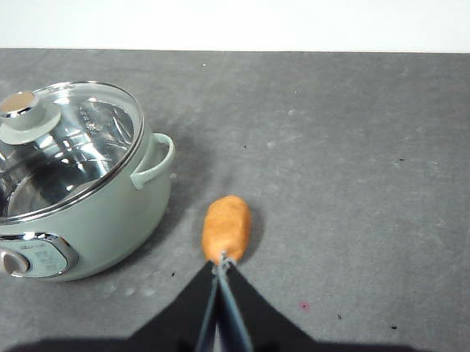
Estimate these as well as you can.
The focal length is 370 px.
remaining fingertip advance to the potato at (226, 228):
26.3 cm
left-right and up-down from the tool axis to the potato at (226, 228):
right 0.5 cm, down 11.4 cm
